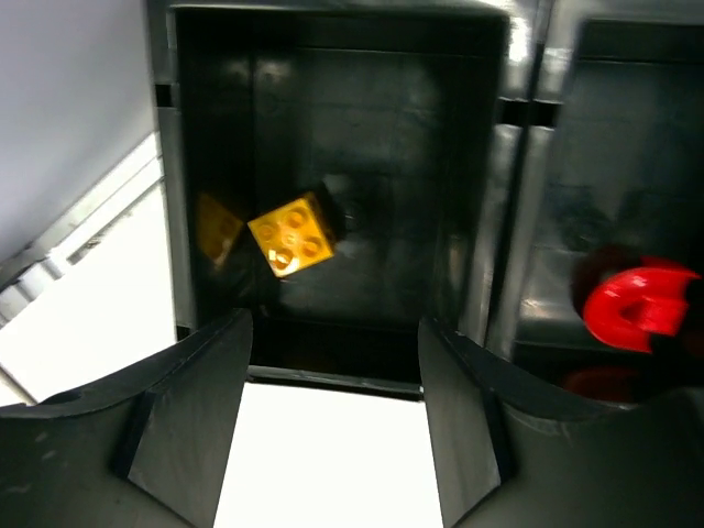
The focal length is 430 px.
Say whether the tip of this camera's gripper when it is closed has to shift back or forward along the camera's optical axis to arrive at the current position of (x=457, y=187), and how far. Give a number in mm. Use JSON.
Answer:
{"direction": "forward", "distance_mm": 37}

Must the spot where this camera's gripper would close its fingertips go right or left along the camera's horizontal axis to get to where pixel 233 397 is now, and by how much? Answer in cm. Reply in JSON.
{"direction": "left", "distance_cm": 2.8}

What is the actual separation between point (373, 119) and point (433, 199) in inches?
1.92

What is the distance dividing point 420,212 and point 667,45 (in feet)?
0.370

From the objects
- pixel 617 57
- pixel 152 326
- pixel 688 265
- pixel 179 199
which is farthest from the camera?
pixel 152 326

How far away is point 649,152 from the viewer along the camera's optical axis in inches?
7.71

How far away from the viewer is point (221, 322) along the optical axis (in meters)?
0.127

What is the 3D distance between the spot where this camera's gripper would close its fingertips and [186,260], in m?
0.060

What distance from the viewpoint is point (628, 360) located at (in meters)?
0.225

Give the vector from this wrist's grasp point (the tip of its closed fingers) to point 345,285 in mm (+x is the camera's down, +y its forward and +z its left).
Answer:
(-9, 87, -5)

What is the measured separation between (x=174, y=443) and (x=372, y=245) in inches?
6.15

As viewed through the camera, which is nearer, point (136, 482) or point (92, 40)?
point (136, 482)

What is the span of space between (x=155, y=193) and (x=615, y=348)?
265 mm

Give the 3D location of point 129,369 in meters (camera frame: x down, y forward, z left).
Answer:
(0.021, 0.093, 0.047)

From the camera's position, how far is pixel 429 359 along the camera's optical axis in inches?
5.06

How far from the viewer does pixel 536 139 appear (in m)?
0.130

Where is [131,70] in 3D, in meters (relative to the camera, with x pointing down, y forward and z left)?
(-0.089, 0.191, 0.097)

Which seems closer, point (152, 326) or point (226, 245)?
point (226, 245)

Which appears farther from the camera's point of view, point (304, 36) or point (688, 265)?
point (688, 265)

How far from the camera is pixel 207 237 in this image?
17.3 centimetres

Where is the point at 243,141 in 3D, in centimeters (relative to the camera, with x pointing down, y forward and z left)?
(-6.1, 20.1, 4.9)

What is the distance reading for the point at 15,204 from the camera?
0.748ft

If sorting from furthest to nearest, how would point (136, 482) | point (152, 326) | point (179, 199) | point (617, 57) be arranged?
1. point (152, 326)
2. point (617, 57)
3. point (179, 199)
4. point (136, 482)

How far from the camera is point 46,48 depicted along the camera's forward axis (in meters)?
0.148

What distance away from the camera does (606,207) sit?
20.6cm

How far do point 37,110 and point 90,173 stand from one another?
77 mm

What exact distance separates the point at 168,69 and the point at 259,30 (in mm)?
56
